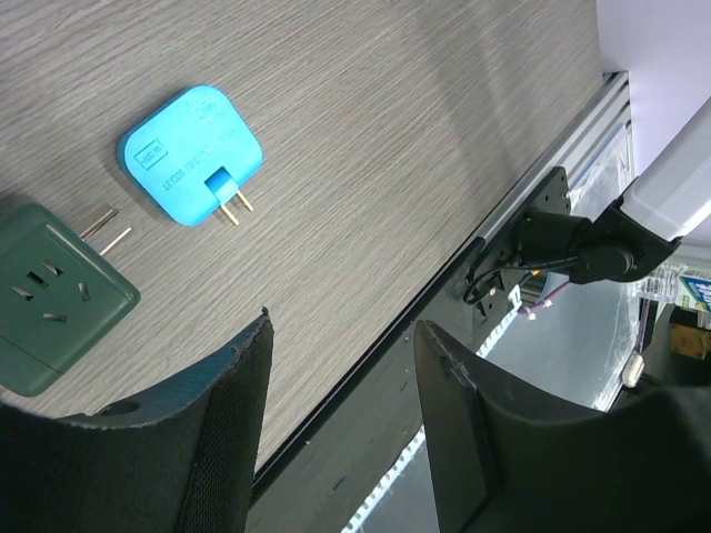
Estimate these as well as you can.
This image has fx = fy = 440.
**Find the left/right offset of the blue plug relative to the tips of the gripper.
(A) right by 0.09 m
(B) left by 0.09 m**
B

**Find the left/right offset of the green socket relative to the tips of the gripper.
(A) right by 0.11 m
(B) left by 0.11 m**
B

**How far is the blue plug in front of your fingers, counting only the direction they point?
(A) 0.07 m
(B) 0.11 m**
B

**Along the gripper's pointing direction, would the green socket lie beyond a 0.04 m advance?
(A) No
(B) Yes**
A

